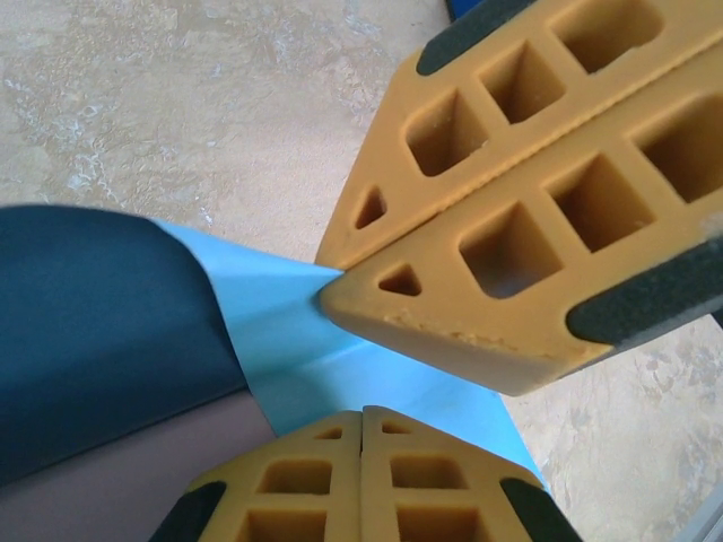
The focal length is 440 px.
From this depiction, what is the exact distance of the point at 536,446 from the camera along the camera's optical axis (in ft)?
1.023

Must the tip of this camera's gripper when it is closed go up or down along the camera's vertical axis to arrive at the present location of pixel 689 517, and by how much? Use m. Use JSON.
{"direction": "down", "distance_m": 0.176}

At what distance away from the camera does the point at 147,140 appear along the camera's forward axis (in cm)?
24.5

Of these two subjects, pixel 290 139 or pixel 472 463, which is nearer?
pixel 472 463

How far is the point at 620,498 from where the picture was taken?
1.105ft

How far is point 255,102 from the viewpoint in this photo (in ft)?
0.932

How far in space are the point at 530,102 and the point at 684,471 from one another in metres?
0.457

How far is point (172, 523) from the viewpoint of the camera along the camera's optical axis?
0.055 m

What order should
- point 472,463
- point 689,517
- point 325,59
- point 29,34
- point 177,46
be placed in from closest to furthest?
point 472,463, point 29,34, point 177,46, point 325,59, point 689,517

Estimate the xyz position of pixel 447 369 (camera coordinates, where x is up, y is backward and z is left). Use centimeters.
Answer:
(-1.6, -7.0, -1.4)

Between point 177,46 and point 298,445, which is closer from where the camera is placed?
point 298,445

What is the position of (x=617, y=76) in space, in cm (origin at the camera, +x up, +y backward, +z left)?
(2.4, -5.4, -3.2)

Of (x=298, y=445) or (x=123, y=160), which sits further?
(x=123, y=160)

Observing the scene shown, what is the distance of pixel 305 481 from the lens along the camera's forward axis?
73mm

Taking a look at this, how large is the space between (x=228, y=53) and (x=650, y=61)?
0.285 metres

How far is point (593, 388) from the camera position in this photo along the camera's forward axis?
35.5 centimetres

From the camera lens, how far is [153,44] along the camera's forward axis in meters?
0.262

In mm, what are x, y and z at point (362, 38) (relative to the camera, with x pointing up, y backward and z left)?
(180, -343, -4)

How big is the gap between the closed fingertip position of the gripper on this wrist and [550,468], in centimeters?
28.1

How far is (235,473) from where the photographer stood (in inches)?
2.61

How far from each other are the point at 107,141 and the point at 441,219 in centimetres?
23.6

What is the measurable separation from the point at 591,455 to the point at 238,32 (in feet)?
1.312

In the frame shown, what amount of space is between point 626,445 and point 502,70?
39.5cm

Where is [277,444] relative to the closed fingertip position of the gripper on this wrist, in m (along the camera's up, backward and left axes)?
(0.004, 0.018, 0.015)

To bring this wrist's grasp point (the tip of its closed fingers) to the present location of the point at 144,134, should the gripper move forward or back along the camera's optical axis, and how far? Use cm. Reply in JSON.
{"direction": "forward", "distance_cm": 15.1}

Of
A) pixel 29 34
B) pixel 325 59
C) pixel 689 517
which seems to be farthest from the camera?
pixel 689 517

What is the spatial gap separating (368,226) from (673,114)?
0.040 m
